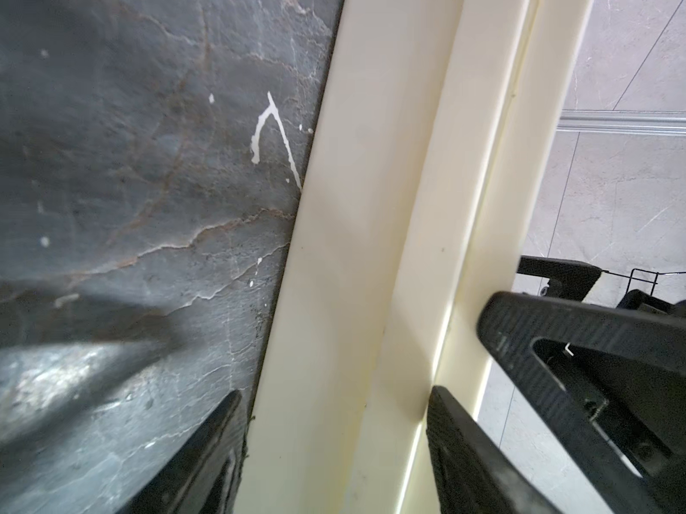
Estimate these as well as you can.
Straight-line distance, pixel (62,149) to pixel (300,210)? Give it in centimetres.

~8.1 cm

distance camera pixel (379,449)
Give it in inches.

~3.9 in

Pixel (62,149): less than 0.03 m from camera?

No

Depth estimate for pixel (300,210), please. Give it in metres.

~0.131 m

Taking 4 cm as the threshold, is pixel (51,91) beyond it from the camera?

Yes

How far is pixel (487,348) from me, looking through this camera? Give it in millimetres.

~88 mm

